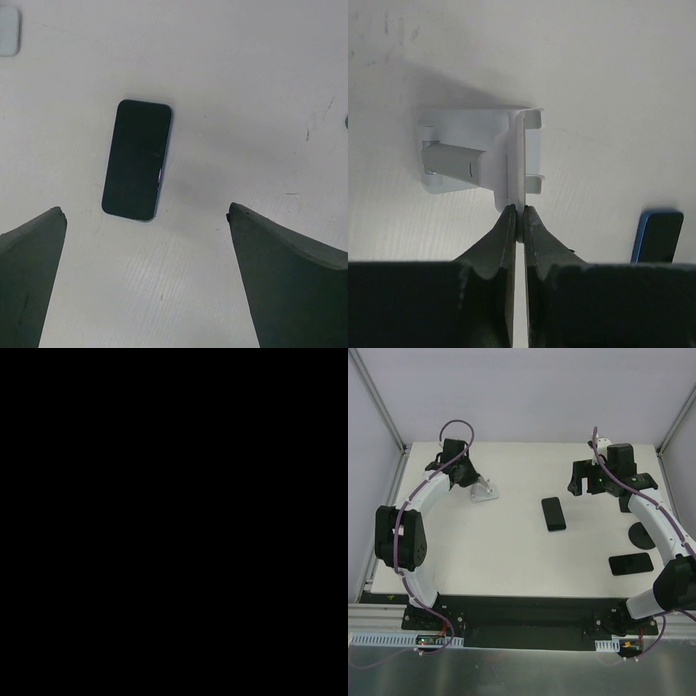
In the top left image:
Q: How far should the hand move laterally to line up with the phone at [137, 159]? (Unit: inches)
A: 0.5 in left.
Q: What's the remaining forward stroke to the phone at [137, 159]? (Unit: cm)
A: 15.8 cm.
